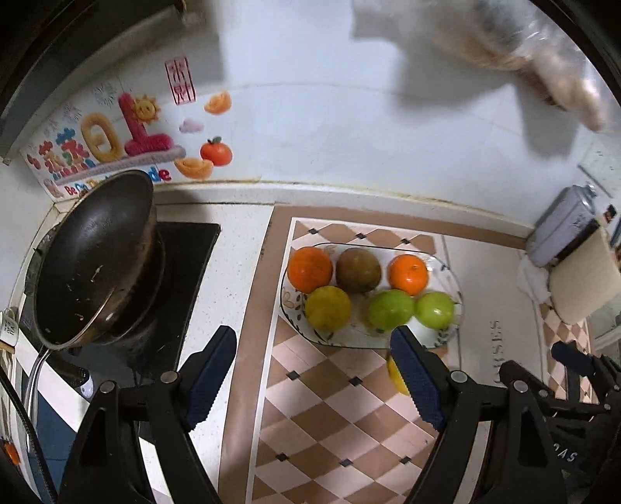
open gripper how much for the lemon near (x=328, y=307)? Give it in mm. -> 58
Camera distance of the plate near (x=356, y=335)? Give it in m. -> 0.311
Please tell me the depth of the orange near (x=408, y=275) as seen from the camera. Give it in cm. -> 31.2
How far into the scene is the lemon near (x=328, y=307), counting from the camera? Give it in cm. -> 28.3
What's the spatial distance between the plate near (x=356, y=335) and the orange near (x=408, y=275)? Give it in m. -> 0.109
